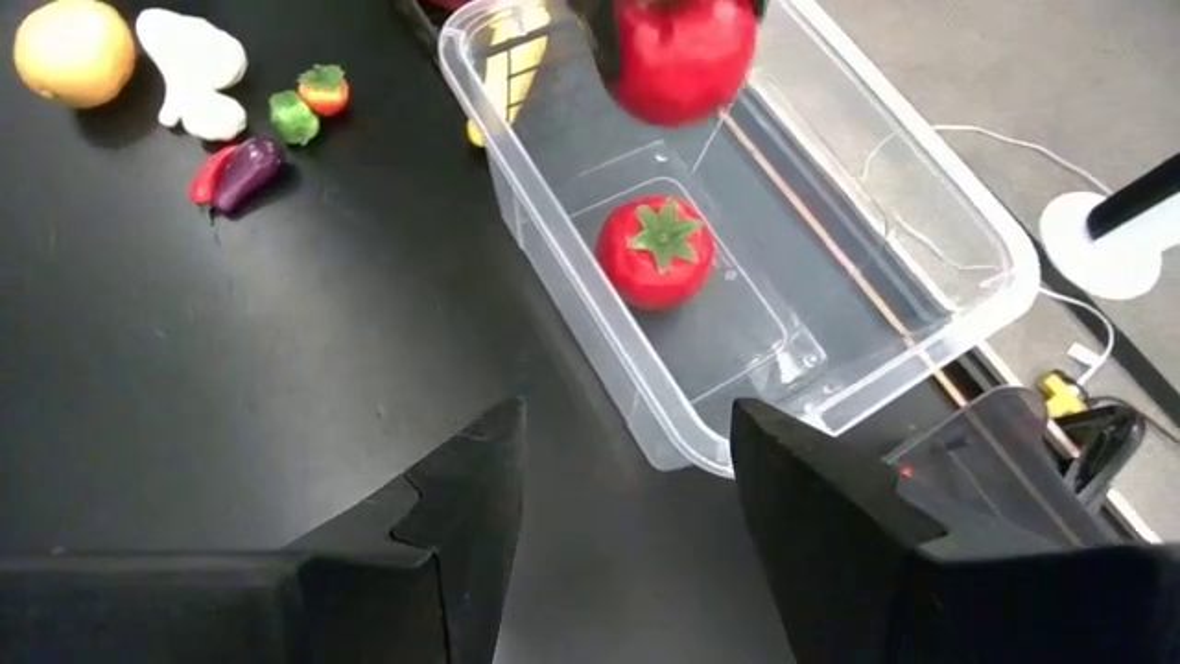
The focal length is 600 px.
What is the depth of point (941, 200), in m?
0.28
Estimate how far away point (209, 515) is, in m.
0.33
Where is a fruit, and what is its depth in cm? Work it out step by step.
Position in the image: (321, 89)
Edge pixels: (297, 91), (349, 91)
Apparent size = 349 - 297 = 52 px
Real size ≈ 3.4 cm
Depth = focal length · real size / apparent size = 600 · 3.4 / 52 = 39.2 cm
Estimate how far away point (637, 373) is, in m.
0.23
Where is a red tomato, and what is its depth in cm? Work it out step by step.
Position in the image: (657, 248)
Edge pixels: (632, 201), (682, 302)
Apparent size = √((682 - 632)² + (302 - 201)²) = 113 px
Real size ≈ 6.6 cm
Depth = focal length · real size / apparent size = 600 · 6.6 / 113 = 35.0 cm
